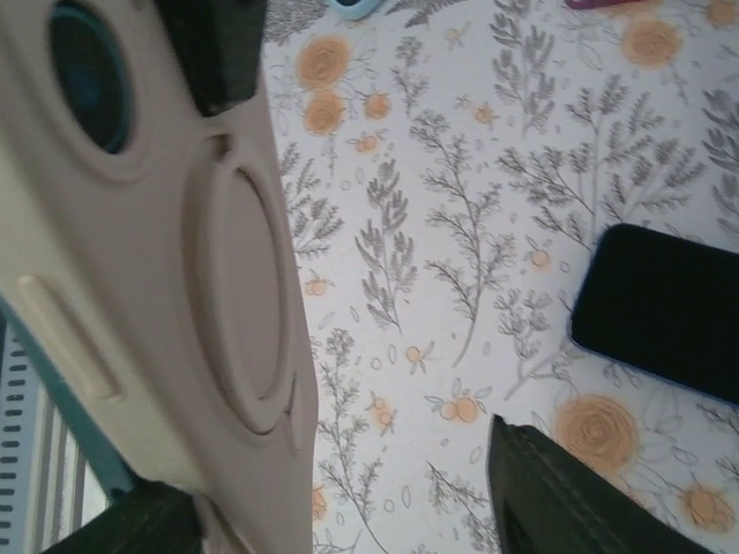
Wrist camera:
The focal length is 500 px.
- At what distance from the camera does the beige phone case @ x=159, y=290 appear, in mm?
- 60 millimetres
- If I drew a straight line from the blue-edged phone @ x=726, y=335 to the flowered tabletop @ x=426, y=208, how long would it be, in mm?
- 167 millimetres
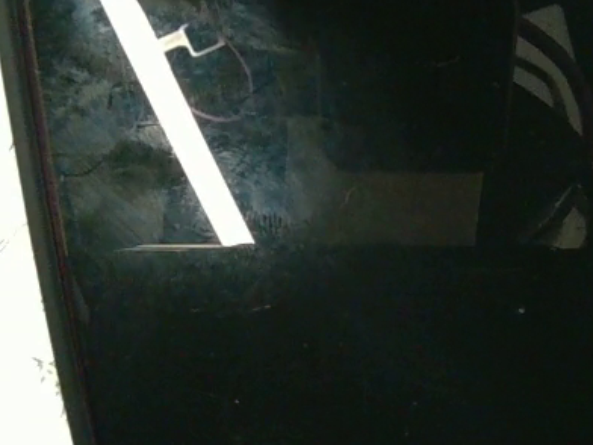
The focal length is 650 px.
- At what distance from the camera does the spot at pixel x=312, y=189 appear, in mm?
- 76 millimetres
- If I drew a straight line from the spot at pixel x=460, y=124 to the spot at pixel x=439, y=182, how long would it be, in mm?
- 7 millimetres
